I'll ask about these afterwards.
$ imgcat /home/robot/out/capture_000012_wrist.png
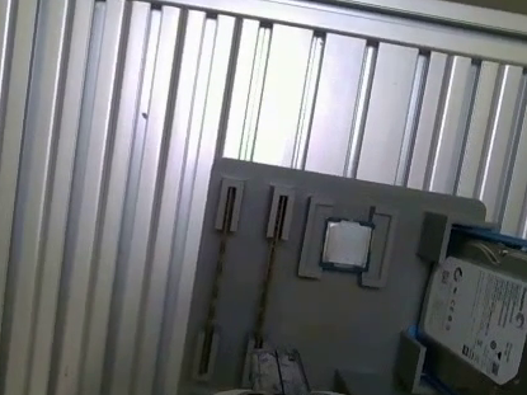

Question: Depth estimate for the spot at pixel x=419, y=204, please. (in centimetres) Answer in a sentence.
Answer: From the viewpoint of this photo, the spot at pixel x=419, y=204 is 37.4 cm away.

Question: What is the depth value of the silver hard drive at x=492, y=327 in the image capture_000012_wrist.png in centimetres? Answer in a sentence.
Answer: Relative to the camera, the silver hard drive at x=492, y=327 in the image capture_000012_wrist.png sits at a depth of 28.9 cm.

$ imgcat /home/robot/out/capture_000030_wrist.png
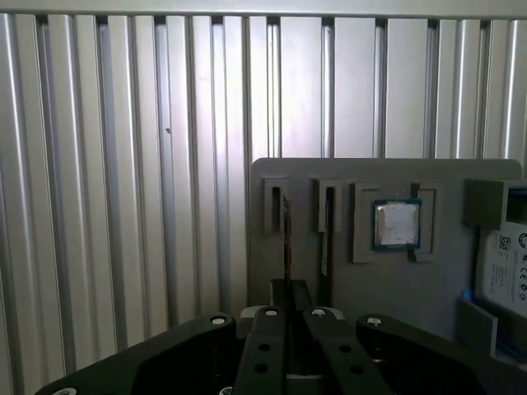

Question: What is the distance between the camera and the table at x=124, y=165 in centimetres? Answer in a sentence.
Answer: The depth of the table at x=124, y=165 is 23.2 cm.

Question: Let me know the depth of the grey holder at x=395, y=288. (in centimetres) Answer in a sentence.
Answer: The distance between the lens and the grey holder at x=395, y=288 is 24.2 cm.

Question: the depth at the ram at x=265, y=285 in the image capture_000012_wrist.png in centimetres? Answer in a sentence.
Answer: The camera is separated from the ram at x=265, y=285 in the image capture_000012_wrist.png by 36.3 cm.

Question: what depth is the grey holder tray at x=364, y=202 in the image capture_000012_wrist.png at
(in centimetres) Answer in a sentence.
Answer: In camera coordinates, the grey holder tray at x=364, y=202 in the image capture_000012_wrist.png has a depth of 36.9 cm.

